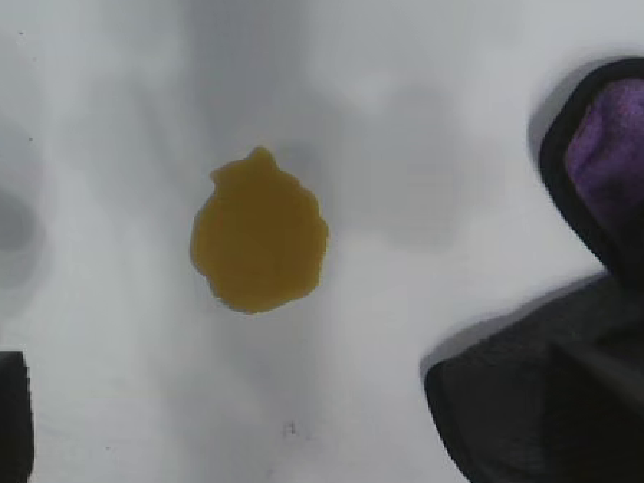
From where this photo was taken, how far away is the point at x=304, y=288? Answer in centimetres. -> 30.8 cm.
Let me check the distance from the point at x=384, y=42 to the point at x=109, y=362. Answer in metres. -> 0.193 m.
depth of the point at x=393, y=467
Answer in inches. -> 11.8 in.
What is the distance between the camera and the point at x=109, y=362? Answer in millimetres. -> 347 mm.
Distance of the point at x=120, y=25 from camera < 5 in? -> No.
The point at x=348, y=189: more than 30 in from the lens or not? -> No.
